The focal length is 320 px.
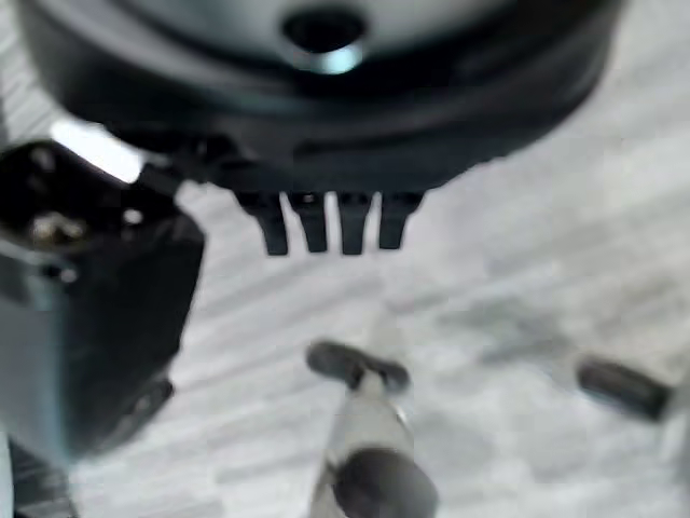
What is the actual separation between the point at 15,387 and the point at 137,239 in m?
0.061

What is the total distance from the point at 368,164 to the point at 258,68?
0.97 inches

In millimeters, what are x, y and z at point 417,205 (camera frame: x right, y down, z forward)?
(28, -24, 121)

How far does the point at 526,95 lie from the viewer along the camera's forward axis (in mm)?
48

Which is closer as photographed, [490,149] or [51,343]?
[490,149]

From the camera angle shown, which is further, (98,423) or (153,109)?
(98,423)

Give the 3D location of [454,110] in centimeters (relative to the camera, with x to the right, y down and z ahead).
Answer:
(1.6, -2.3, 4.7)

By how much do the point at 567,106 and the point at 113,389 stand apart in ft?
0.439

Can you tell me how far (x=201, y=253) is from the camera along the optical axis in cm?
7.1

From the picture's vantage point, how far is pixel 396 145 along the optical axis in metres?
0.054

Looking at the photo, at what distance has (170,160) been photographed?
0.062 m

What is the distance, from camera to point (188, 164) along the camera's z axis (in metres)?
0.063

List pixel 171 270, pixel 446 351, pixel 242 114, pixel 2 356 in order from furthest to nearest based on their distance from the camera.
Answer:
pixel 446 351 > pixel 2 356 > pixel 171 270 > pixel 242 114

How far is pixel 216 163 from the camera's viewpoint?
6.2cm

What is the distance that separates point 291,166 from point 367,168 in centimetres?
1.4

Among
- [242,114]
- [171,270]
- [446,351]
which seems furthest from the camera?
[446,351]

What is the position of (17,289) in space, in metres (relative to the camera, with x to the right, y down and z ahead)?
(-0.076, 0.005, 0.075)

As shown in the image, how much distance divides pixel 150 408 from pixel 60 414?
24 millimetres

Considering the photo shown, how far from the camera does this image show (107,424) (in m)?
0.106

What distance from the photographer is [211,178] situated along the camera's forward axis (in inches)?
2.66

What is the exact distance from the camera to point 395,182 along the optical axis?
2.67 inches

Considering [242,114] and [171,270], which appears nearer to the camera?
[242,114]

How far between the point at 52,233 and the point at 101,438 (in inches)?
2.85
